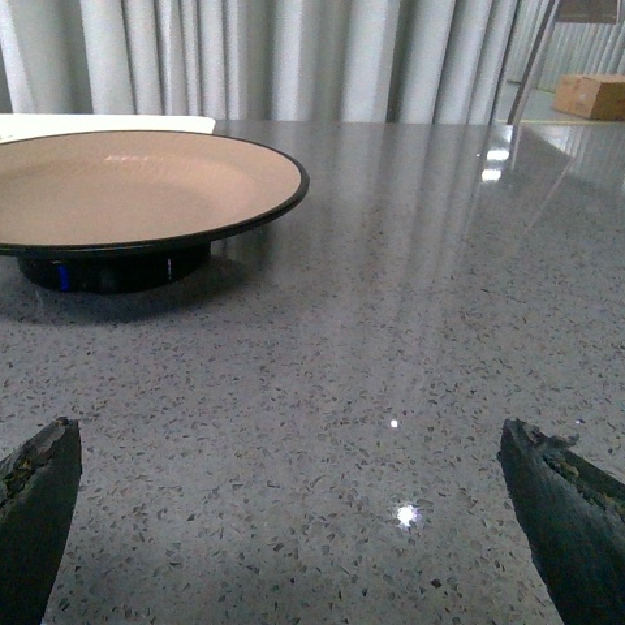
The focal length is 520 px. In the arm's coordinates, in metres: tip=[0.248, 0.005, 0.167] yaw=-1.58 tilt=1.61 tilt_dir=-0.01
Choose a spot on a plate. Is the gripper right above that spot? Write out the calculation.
Plate: at (94, 189)
Spot straight below the gripper: (275, 613)
Offset right in the image ≈ -0.106 m
Offset up in the image ≈ 0.269 m
Image right, in the arm's axes = (cos(yaw), sin(yaw)) = (cos(-1.58), sin(-1.58)) = (-0.009, -1.000)
Image up, in the arm's axes = (-sin(yaw), cos(yaw)) = (1.000, -0.009)
Move = offset right * image right + offset up * image up = -0.106 * (-0.009, -1.000) + 0.269 * (1.000, -0.009) = (0.270, 0.104) m
Goal = tip + move = (0.248, 0.005) + (0.270, 0.104) = (0.518, 0.109) m
Length of the move = sqrt(0.270^2 + 0.104^2) = 0.289 m
Lined up (within 0.02 m)? 0.289 >= 0.02, so no
